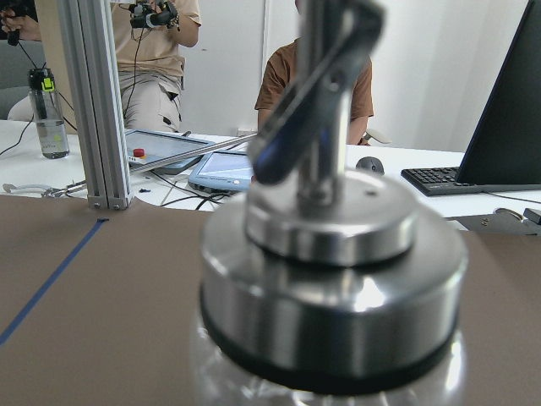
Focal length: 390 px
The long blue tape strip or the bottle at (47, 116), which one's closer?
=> The long blue tape strip is nearer.
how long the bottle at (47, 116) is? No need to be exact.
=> About 23 cm.
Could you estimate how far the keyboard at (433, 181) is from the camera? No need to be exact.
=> Its depth is about 103 cm.
